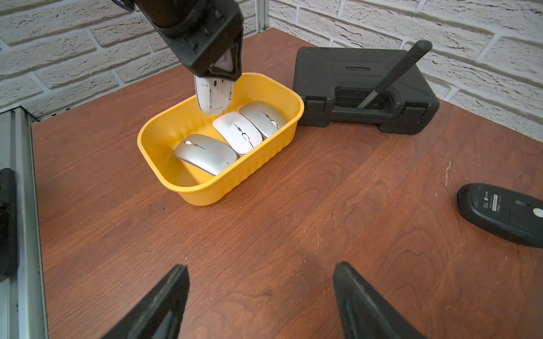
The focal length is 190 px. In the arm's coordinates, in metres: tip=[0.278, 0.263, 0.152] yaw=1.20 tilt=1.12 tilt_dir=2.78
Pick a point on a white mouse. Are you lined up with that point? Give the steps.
White mouse: at (240, 133)
Spot straight below the gripper: (266, 302)
Gap right in the picture ≈ -0.043 m
Gap up in the picture ≈ 0.224 m
Picture right, in the arm's axes = (cos(yaw), sin(yaw)) = (cos(1.20), sin(1.20)) = (0.362, 0.932)
Picture up, in the arm's axes = (-sin(yaw), cos(yaw)) = (-0.932, 0.362)
Move = gap right × picture right + gap up × picture up = -0.043 × (0.362, 0.932) + 0.224 × (-0.932, 0.362) = (-0.224, 0.041) m
Target = tip + move = (0.278, 0.263) + (-0.224, 0.041) = (0.054, 0.304) m
Distance to move = √((-0.224)² + 0.041²) = 0.228 m
Lined up (within 0.02 m)? 0.228 ≥ 0.02, so no
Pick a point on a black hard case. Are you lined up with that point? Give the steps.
Black hard case: at (336, 74)
Spot straight below the gripper: (266, 302)
Gap right in the picture ≈ 0.136 m
Gap up in the picture ≈ 0.334 m
Picture right, in the arm's axes = (cos(yaw), sin(yaw)) = (cos(1.20), sin(1.20)) = (0.362, 0.932)
Picture up, in the arm's axes = (-sin(yaw), cos(yaw)) = (-0.932, 0.362)
Move = gap right × picture right + gap up × picture up = 0.136 × (0.362, 0.932) + 0.334 × (-0.932, 0.362) = (-0.262, 0.248) m
Target = tip + move = (0.278, 0.263) + (-0.262, 0.248) = (0.016, 0.511) m
Distance to move = √((-0.262)² + 0.248²) = 0.361 m
Lined up (within 0.02 m)? 0.361 ≥ 0.02, so no
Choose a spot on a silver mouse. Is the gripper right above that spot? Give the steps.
Silver mouse: at (202, 151)
Spot straight below the gripper: (266, 302)
Gap right in the picture ≈ -0.102 m
Gap up in the picture ≈ 0.188 m
Picture right, in the arm's axes = (cos(yaw), sin(yaw)) = (cos(1.20), sin(1.20)) = (0.362, 0.932)
Picture up, in the arm's axes = (-sin(yaw), cos(yaw)) = (-0.932, 0.362)
Move = gap right × picture right + gap up × picture up = -0.102 × (0.362, 0.932) + 0.188 × (-0.932, 0.362) = (-0.212, -0.027) m
Target = tip + move = (0.278, 0.263) + (-0.212, -0.027) = (0.066, 0.236) m
Distance to move = √((-0.212)² + (-0.027)²) = 0.214 m
Lined up (within 0.02 m)? 0.214 ≥ 0.02, so no
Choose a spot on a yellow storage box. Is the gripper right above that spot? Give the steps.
Yellow storage box: at (181, 121)
Spot straight below the gripper: (266, 302)
Gap right in the picture ≈ -0.147 m
Gap up in the picture ≈ 0.245 m
Picture right, in the arm's axes = (cos(yaw), sin(yaw)) = (cos(1.20), sin(1.20)) = (0.362, 0.932)
Picture up, in the arm's axes = (-sin(yaw), cos(yaw)) = (-0.932, 0.362)
Move = gap right × picture right + gap up × picture up = -0.147 × (0.362, 0.932) + 0.245 × (-0.932, 0.362) = (-0.282, -0.048) m
Target = tip + move = (0.278, 0.263) + (-0.282, -0.048) = (-0.004, 0.215) m
Distance to move = √((-0.282)² + (-0.048)²) = 0.286 m
Lined up (within 0.02 m)? 0.286 ≥ 0.02, so no
